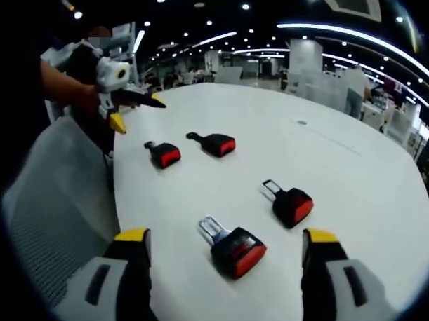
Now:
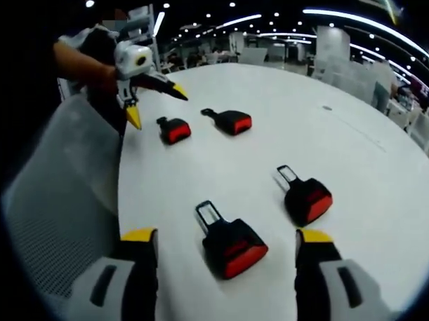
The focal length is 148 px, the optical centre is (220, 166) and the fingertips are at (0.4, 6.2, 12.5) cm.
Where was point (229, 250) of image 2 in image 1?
[236, 252]
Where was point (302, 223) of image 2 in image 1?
[290, 225]
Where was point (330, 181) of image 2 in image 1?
[309, 189]
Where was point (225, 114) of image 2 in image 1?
[210, 137]
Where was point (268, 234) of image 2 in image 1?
[263, 237]
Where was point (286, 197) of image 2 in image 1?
[273, 206]
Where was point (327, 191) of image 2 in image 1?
[308, 197]
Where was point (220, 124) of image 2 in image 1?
[207, 147]
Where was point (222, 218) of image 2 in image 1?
[224, 229]
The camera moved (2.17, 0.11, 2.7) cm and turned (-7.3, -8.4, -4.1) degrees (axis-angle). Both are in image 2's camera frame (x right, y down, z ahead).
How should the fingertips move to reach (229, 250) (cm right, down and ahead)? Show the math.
Same point in image 1: (236, 252)
Lens distortion: large, but it has little effect on this depth
Without the rotation = (236, 252) rotated by (7.3, 8.4, 4.1) degrees = (251, 232)
Disparity in x = 251 - 229 = 22 px
Pixels from centre = 251 - 220 = 31 px
Depth = (focal length * move right - pixels from centre * move ahead) / disparity = (148 * 2.17 - 31 * 2.7) / 22 = (321.16 - 83.7) / 22 = 237.46 / 22 = 10.8 cm
Right of the camera ≈ 0.7 cm
Down from the camera ≈ 6.9 cm
Offset = (right, down, depth) - fingertips = (0.7, 6.9, 10.8) - (0.4, 6.2, 12.5) = (0.3, 0.7, -1.7) cm
Between the fingers? yes
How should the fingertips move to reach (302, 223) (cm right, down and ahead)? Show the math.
Same point in image 1: (290, 225)
Lens distortion: too large to triangulate
Estimated depth ≈ 13.5 cm
Right of the camera ≈ 8.9 cm
Down from the camera ≈ 6.3 cm
Offset = (right, down, depth) - fingertips = (8.9, 6.3, 13.5) - (0.4, 6.2, 12.5) = (8.5, 0.1, 1.0) cm
Between the fingers? no
